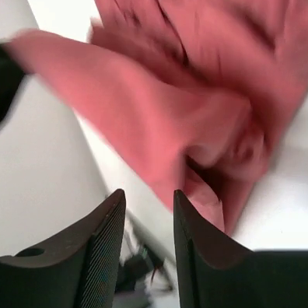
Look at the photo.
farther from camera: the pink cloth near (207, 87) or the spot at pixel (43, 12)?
the spot at pixel (43, 12)
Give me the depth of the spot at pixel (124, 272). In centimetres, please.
67.8 cm
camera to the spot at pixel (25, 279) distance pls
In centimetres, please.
4.5 cm
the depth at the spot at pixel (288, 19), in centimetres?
13.8 cm
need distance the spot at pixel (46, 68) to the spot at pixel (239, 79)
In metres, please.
0.145 m
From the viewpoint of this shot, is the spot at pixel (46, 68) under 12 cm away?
no
